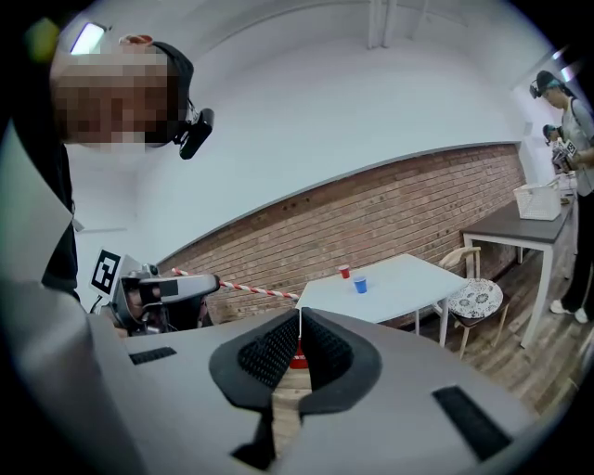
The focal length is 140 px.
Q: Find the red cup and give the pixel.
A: [345, 272]
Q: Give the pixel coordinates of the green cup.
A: I can't find the green cup in this picture.
